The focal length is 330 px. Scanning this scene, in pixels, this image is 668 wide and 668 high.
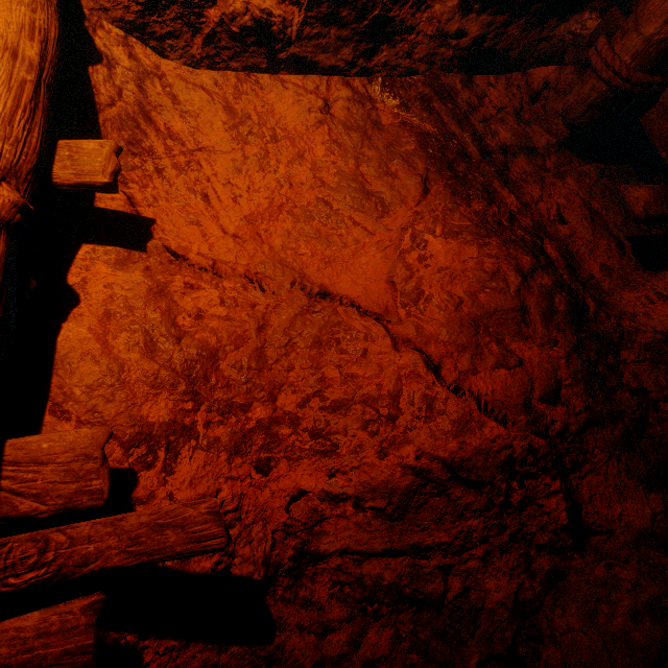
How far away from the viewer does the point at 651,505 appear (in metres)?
1.77

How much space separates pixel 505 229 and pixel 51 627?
9.41ft

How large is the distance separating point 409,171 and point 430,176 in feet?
0.50

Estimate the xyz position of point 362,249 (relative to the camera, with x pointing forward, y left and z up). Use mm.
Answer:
(2178, -187, 548)

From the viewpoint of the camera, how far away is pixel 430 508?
1639mm

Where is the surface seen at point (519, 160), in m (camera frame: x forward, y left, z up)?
(2.59, -1.44, 1.35)

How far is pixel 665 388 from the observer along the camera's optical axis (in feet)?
6.66

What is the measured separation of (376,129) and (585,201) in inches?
65.9

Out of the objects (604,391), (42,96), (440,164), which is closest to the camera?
(42,96)

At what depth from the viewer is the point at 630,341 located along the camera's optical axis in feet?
6.98

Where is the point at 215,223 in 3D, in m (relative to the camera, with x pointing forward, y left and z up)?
(2.10, 0.74, 0.69)

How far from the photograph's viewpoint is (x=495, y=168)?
8.23 ft

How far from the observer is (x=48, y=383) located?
1.33 metres

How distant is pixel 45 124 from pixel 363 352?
1.73 metres

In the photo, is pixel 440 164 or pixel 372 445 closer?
pixel 372 445

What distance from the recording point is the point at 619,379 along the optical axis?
2051 millimetres

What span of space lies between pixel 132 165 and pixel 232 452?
1.85 meters

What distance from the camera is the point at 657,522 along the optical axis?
174cm

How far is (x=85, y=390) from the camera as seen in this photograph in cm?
134

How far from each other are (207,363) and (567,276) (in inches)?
92.3

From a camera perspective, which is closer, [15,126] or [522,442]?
[15,126]

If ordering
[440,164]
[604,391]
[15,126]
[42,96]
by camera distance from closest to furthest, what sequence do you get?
[15,126], [42,96], [604,391], [440,164]

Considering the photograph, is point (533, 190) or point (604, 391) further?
point (533, 190)
